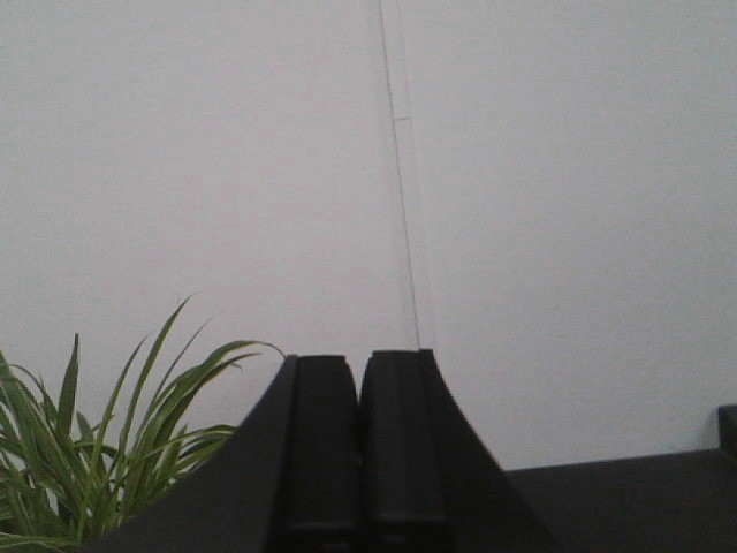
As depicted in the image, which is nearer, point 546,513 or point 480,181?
point 546,513

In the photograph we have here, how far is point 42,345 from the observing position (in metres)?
0.88

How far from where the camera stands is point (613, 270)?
87.7 centimetres

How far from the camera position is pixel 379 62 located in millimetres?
860

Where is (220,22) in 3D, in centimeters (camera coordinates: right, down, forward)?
(-20.3, -34.5, 85.8)

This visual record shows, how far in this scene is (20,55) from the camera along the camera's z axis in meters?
0.86

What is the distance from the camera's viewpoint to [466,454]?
0.280 feet

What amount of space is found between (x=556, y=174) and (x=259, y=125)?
458mm

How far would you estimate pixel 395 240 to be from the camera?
0.87 m

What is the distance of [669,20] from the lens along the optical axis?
0.86 m

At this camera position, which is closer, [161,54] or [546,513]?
[546,513]

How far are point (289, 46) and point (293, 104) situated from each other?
0.09 m

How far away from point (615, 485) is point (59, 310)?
864 mm

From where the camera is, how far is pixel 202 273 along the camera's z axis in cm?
87.5

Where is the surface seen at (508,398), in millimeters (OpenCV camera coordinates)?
(238, 228, 891)

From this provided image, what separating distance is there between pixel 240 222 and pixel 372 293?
231mm

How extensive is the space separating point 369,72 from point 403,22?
0.09 m

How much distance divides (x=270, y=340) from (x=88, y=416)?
0.31 m

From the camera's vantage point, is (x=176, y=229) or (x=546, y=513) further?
(x=176, y=229)

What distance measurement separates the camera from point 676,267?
0.88 m

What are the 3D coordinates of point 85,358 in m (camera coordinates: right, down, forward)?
(-0.419, 0.166, 0.888)
